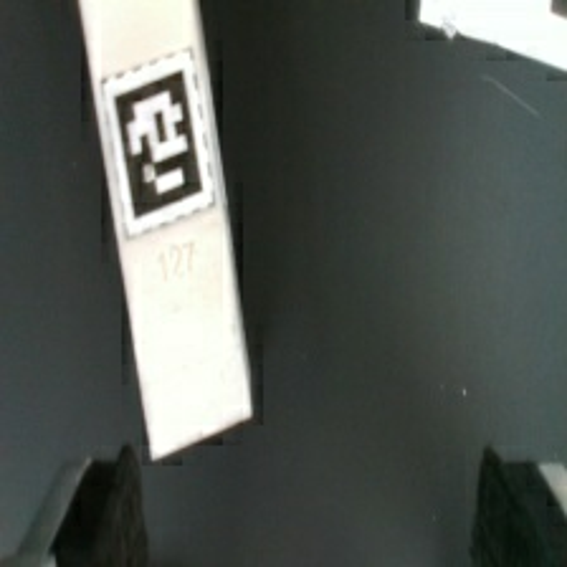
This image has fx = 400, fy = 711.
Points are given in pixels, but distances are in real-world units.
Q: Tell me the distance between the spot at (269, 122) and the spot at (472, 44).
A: 7.9 cm.
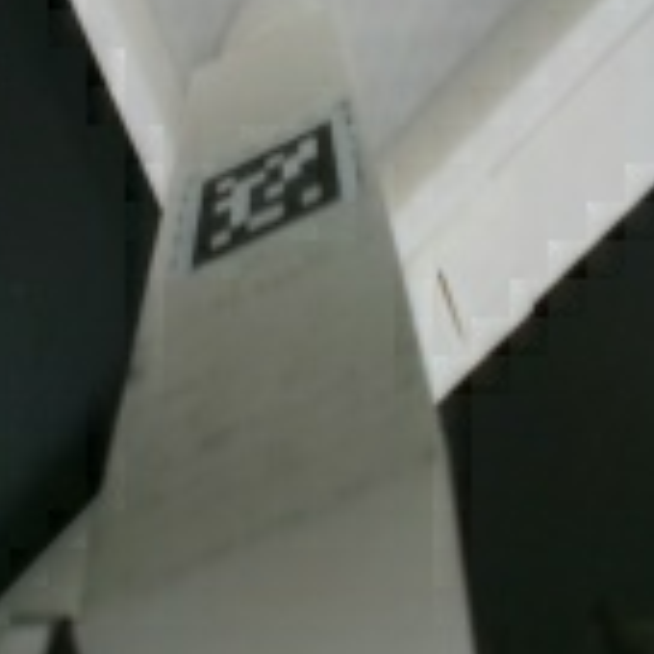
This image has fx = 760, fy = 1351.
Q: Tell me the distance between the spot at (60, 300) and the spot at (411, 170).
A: 9.0 cm.
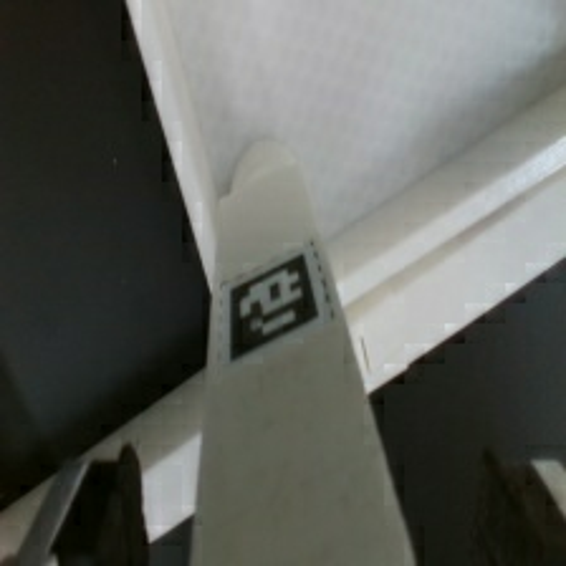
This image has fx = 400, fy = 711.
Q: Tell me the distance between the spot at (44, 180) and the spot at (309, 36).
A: 11.3 cm.
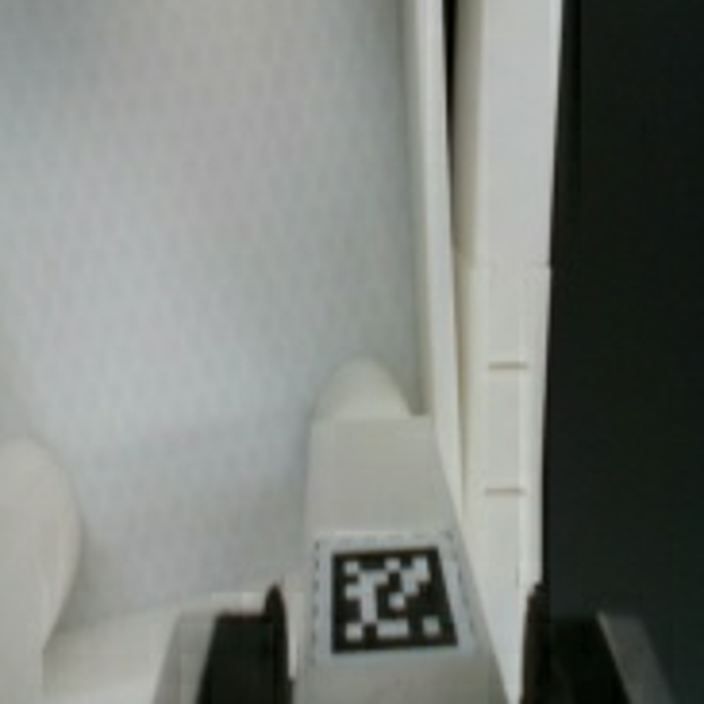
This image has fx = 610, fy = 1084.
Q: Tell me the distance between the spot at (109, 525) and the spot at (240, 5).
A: 9.6 cm.
